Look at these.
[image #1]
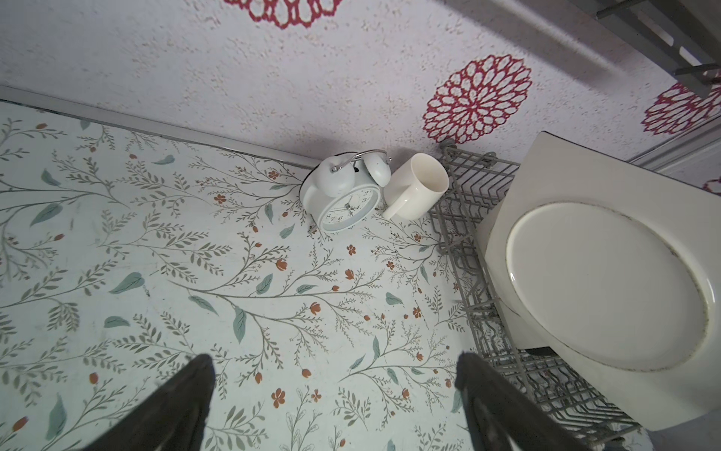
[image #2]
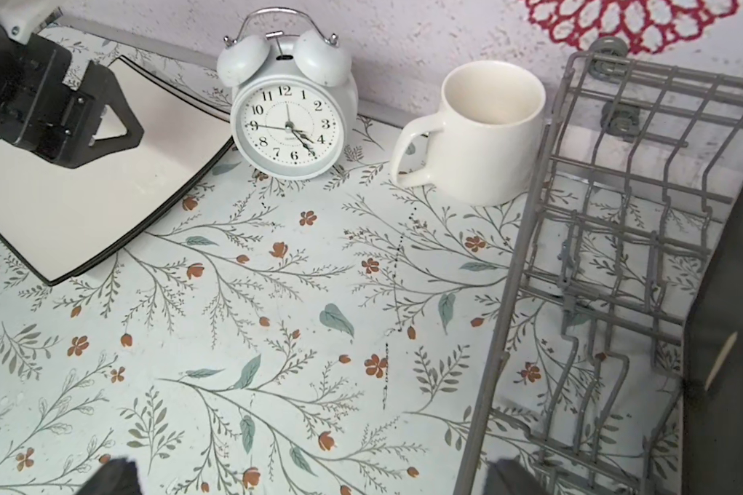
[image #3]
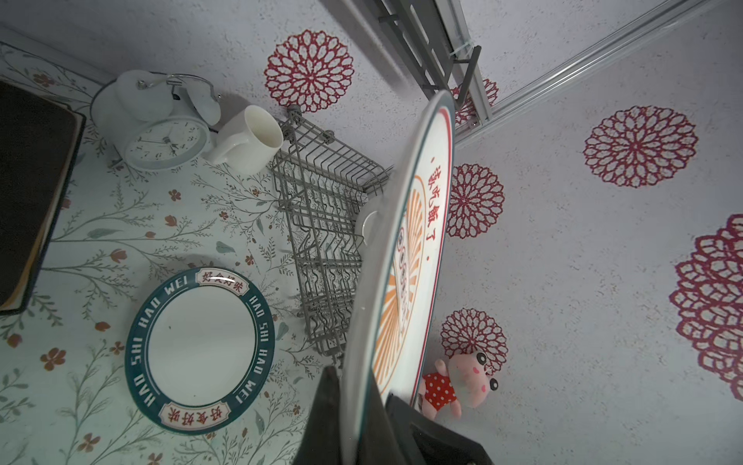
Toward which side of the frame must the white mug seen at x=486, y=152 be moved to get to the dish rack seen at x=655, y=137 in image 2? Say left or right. right
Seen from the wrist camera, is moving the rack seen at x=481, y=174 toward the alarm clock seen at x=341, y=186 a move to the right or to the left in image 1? left
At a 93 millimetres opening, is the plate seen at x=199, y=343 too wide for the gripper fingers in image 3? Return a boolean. true
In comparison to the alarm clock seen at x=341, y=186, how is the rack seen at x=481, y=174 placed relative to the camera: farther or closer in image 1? farther
